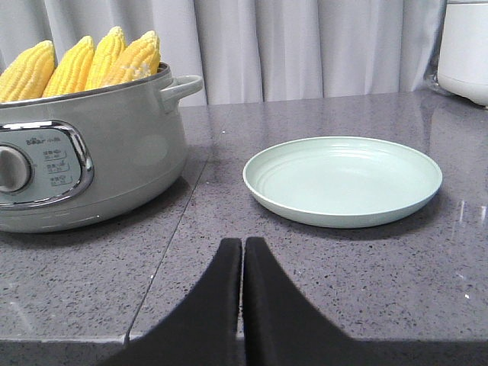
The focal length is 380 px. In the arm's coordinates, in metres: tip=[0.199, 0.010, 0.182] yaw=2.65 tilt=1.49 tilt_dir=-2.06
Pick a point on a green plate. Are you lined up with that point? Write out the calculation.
Green plate: pixel (343, 179)
Spot straight below the gripper: below the image
Offset right in the image ≈ 0.109 m
Offset up in the image ≈ 0.276 m
Image right, in the arm's axes = (cos(yaw), sin(yaw)) = (cos(2.65), sin(2.65)) = (-0.882, 0.472)
Image up, in the arm's axes = (-sin(yaw), cos(yaw)) = (-0.472, -0.882)
Move = offset right × image right + offset up × image up = 0.109 × (-0.882, 0.472) + 0.276 × (-0.472, -0.882) = (-0.226, -0.192) m
Target = tip + move = (0.199, 0.010) + (-0.226, -0.192) = (-0.027, -0.182) m
Distance to move = √((-0.226)² + (-0.192)²) = 0.297 m
Lined up (within 0.02 m)? 0.297 ≥ 0.02, so no
